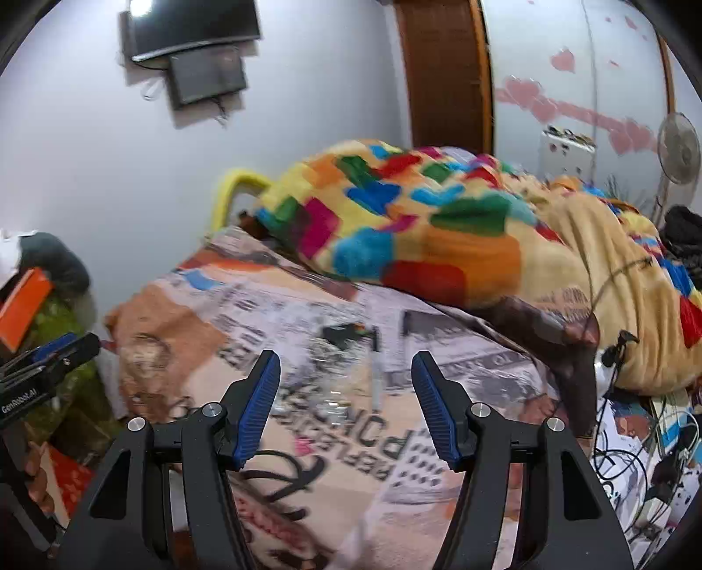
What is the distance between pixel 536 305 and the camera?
351 mm

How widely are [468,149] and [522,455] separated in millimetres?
2869

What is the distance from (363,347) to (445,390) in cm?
30.0

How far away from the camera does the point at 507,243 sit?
1.367ft

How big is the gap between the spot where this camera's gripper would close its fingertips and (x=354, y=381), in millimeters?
228

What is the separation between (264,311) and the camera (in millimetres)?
480

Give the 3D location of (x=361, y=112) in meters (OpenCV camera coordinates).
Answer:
(0.160, -1.488, 1.916)

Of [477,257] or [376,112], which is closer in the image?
[477,257]

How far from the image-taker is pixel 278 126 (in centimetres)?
138.5

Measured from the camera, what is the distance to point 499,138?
4.894 ft

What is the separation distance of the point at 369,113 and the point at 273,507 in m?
2.538

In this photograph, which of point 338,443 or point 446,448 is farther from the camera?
point 338,443

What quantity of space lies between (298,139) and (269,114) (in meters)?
0.281

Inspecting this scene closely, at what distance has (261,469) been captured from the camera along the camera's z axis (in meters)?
0.264

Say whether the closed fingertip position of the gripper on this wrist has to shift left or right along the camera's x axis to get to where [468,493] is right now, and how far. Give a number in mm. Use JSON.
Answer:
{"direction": "right", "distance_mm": 28}

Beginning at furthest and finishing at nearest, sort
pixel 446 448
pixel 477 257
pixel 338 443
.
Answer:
pixel 477 257 → pixel 338 443 → pixel 446 448

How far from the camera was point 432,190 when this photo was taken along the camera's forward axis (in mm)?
683

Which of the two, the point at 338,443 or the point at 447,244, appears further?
the point at 447,244

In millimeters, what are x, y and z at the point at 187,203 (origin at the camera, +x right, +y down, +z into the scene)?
(-769, -431, 1138)

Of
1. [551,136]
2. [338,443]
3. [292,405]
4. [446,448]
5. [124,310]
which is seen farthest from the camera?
[551,136]

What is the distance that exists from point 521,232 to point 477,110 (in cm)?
236.7

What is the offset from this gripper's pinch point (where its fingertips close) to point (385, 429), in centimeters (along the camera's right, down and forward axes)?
(4.8, 12.6, 15.5)

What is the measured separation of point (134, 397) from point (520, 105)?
2.360 meters

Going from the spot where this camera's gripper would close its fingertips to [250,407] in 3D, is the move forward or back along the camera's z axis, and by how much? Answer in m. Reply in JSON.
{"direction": "back", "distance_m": 0.051}

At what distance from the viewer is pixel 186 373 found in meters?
0.390

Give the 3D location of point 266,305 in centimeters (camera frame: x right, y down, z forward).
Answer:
(-14.1, 2.8, 49.1)

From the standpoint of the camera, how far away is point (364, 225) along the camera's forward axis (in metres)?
0.656
